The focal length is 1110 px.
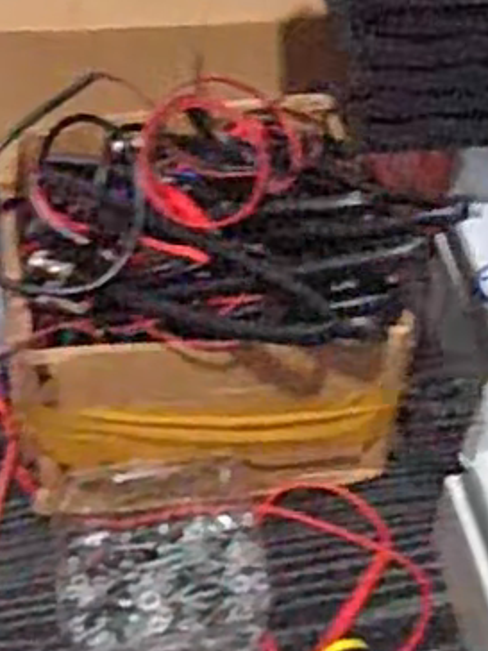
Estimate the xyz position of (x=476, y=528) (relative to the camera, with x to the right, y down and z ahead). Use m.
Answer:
(0.115, 0.100, 0.551)

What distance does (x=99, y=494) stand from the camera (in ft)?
2.010

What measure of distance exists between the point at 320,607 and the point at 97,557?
0.402ft

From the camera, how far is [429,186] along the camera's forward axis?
2.271ft

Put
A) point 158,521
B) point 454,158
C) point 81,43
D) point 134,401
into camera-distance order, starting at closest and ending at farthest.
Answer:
point 134,401, point 158,521, point 454,158, point 81,43

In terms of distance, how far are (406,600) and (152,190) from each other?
0.256 m

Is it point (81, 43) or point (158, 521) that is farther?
point (81, 43)

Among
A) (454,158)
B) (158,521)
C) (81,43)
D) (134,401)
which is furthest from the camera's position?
(81,43)

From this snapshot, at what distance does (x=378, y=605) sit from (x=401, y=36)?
33.2 centimetres

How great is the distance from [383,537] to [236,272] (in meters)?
0.180

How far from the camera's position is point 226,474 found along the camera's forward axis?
23.96 inches

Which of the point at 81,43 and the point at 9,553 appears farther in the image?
the point at 81,43

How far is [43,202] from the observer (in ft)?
1.964

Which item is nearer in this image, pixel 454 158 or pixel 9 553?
pixel 9 553

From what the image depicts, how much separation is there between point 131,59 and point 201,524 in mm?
421

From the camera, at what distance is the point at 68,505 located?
24.15 inches

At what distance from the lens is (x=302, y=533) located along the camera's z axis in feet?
2.051

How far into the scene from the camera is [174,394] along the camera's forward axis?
567 millimetres

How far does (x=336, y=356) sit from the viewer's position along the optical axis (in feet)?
1.899

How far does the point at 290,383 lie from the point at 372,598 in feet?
0.410

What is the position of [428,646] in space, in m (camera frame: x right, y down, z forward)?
(0.096, 0.166, 0.585)

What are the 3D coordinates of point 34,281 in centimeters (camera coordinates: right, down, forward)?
(-11.0, -2.4, 58.7)

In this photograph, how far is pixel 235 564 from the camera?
0.612 metres
